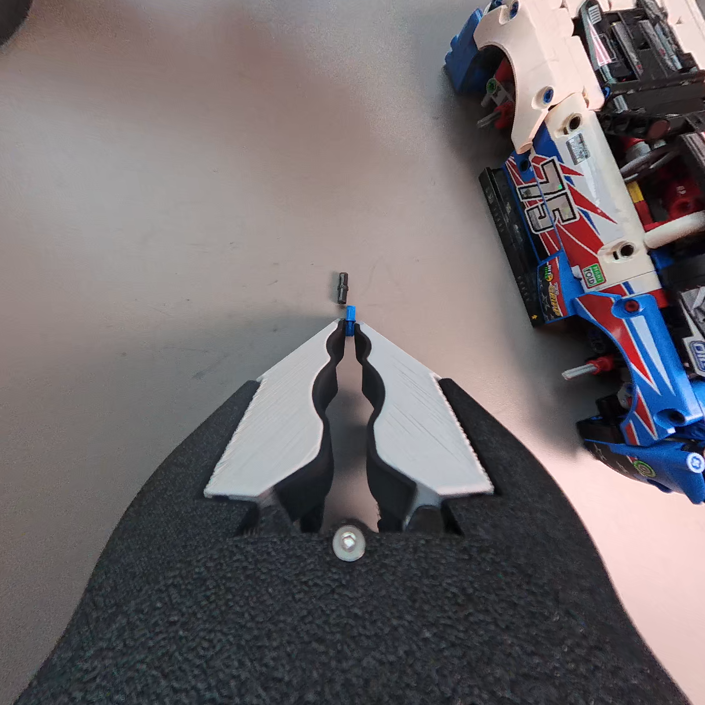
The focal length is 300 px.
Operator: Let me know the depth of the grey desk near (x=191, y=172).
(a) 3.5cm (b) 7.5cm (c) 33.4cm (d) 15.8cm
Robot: (d)
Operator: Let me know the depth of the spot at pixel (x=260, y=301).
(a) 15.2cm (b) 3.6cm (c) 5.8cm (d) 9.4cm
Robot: (a)
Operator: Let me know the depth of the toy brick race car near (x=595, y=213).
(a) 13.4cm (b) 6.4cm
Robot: (a)
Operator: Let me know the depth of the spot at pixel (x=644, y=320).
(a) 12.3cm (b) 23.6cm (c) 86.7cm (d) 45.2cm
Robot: (a)
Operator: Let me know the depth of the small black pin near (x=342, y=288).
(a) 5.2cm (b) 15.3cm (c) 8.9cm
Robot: (b)
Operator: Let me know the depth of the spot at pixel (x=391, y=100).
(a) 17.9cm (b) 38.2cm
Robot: (a)
